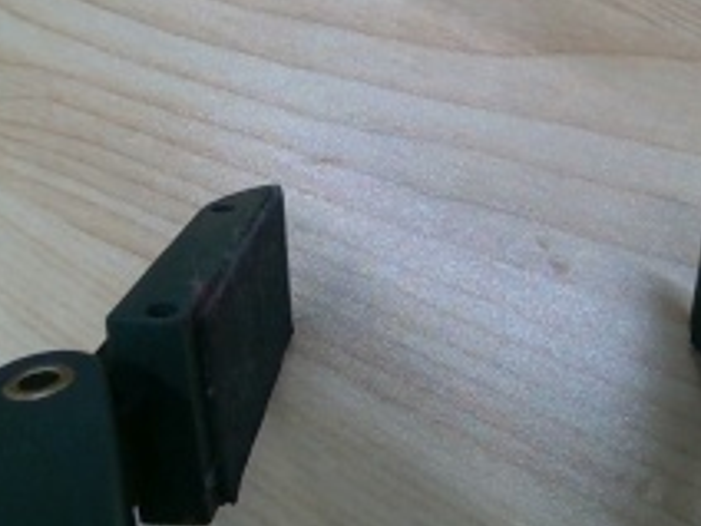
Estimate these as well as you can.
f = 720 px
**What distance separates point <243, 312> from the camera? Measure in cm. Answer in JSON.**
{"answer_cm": 7.6}

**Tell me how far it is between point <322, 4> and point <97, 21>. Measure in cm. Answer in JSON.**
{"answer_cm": 4.3}

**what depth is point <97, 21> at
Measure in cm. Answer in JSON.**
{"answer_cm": 13.9}

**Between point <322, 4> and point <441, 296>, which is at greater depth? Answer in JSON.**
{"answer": "point <322, 4>"}

